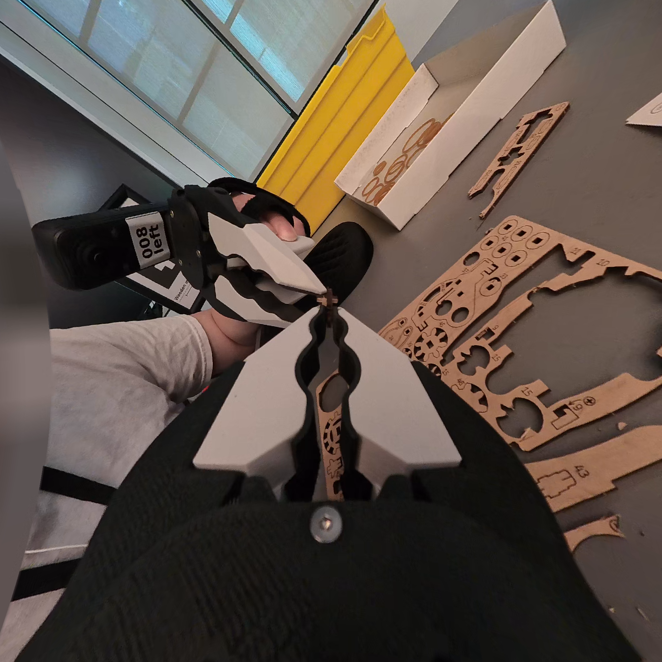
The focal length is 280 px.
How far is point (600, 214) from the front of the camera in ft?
0.424

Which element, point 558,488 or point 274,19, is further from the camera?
point 274,19

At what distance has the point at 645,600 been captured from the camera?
0.240 feet

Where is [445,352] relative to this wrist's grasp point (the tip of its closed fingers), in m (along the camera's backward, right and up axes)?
(-0.001, 0.065, -0.025)

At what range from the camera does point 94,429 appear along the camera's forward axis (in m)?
0.276

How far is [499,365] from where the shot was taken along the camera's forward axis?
0.128 metres

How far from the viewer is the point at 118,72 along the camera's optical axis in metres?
2.067

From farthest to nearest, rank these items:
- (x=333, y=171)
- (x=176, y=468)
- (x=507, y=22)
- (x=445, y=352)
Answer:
(x=333, y=171)
(x=507, y=22)
(x=445, y=352)
(x=176, y=468)

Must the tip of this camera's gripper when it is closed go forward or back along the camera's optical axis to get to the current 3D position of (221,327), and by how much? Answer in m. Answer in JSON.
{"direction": "forward", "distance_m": 0.273}

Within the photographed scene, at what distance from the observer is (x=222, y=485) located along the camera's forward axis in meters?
0.060

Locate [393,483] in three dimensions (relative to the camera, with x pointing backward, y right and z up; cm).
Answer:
(-5.9, 1.3, -3.3)

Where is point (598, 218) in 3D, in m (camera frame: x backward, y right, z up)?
(-0.129, 0.124, 0.052)

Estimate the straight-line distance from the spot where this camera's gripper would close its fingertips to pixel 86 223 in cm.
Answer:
16.6

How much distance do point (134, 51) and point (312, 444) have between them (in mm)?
3116

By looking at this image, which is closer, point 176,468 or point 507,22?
point 176,468

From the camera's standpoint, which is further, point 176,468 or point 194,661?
point 176,468

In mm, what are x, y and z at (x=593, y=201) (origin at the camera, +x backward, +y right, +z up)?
(-134, 127, 63)

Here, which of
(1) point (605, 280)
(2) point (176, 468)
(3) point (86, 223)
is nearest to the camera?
(2) point (176, 468)

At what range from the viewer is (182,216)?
0.687 feet

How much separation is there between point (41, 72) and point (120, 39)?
1.869 ft

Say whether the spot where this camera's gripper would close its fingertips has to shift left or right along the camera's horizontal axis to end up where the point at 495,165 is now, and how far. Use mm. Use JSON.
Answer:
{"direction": "right", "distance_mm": 118}

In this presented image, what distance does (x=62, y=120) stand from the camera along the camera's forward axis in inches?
40.31

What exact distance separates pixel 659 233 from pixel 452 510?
138mm

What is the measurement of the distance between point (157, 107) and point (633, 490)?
10.378 ft

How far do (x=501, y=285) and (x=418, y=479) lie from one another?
125 millimetres

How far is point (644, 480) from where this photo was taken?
83 mm

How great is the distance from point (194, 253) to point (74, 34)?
311.7 cm
